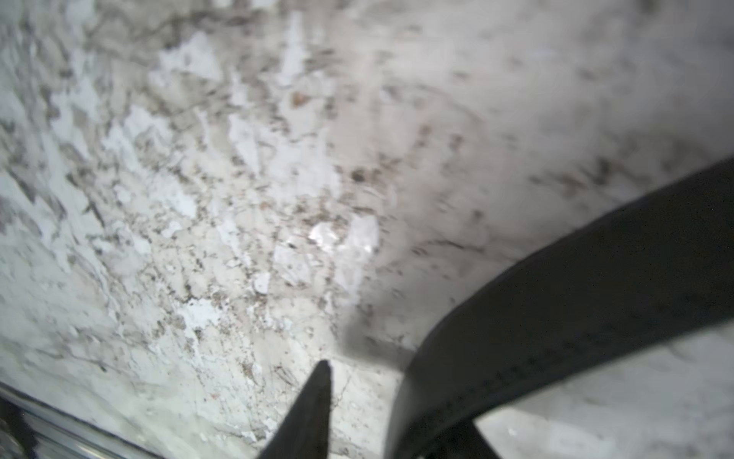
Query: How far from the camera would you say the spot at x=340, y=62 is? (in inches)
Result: 2.7 in.
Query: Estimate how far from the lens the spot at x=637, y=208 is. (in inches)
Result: 2.4 in.
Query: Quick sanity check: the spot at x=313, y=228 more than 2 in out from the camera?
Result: Yes.
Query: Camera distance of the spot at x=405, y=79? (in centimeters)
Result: 6.7 cm.
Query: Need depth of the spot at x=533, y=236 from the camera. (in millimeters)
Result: 72 mm.
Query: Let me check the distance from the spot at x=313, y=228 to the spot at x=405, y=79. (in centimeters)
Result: 5.1 cm.
